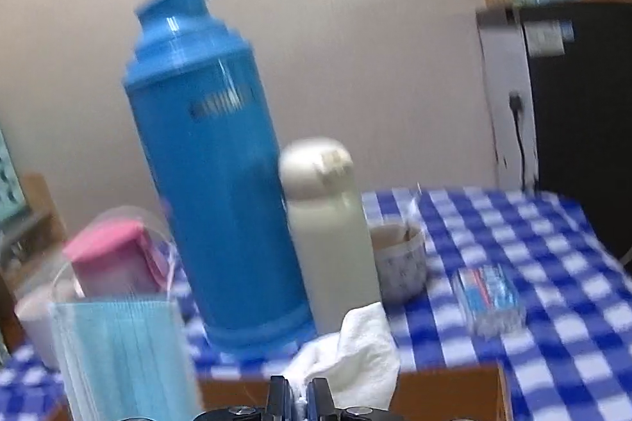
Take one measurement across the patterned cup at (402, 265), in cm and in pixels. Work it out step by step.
Physical size ≈ 8.4 cm
Opposite edges: (395, 222), (408, 300)
Size in the image = √((408 − 395)² + (300 − 222)²) = 79 px
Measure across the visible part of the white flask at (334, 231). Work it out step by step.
Physical size ≈ 6.4 cm
Opposite edges: (293, 241), (367, 224)
Size in the image = √((367 − 293)² + (241 − 224)²) = 76 px
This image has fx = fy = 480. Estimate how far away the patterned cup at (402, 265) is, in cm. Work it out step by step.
Depth = focal length × physical size ÷ size in the image = 480 × 8.4 ÷ 79 = 51.0 cm
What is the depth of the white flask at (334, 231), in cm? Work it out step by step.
Depth = focal length × physical size ÷ size in the image = 480 × 6.4 ÷ 76 = 40.4 cm
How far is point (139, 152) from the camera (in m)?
1.172
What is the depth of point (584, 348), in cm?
35.6
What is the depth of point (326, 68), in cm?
103.1
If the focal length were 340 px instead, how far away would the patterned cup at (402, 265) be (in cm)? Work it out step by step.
Depth = focal length × physical size ÷ size in the image = 340 × 8.4 ÷ 79 = 36.2 cm
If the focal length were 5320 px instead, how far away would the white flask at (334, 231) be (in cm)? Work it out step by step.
Depth = focal length × physical size ÷ size in the image = 5320 × 6.4 ÷ 76 = 448.0 cm
